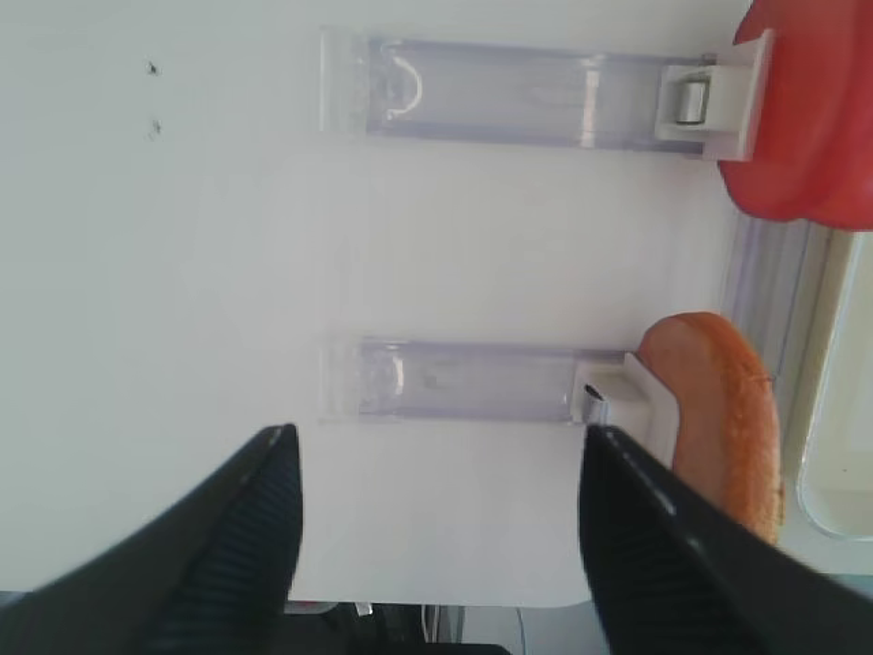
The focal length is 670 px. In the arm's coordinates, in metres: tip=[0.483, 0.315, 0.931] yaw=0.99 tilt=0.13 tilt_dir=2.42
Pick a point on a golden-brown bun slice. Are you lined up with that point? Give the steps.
Golden-brown bun slice: pixel (726, 457)
Spot straight below the gripper: (429, 276)
Offset right in the image ≈ 0.084 m
Offset up in the image ≈ -0.036 m
Image right, in the arm's axes = (cos(yaw), sin(yaw)) = (cos(0.99), sin(0.99)) = (0.549, 0.836)
Image up, in the arm's axes = (-sin(yaw), cos(yaw)) = (-0.836, 0.549)
Move = offset right · image right + offset up · image up = 0.084 · (0.549, 0.836) + (-0.036) · (-0.836, 0.549) = (0.076, 0.050) m
Goal = tip + move = (0.483, 0.315) + (0.076, 0.050) = (0.559, 0.365) m
Length of the move = √(0.076² + 0.050²) = 0.091 m
Lined up (within 0.02 m)? 0.091 ≥ 0.02, so no
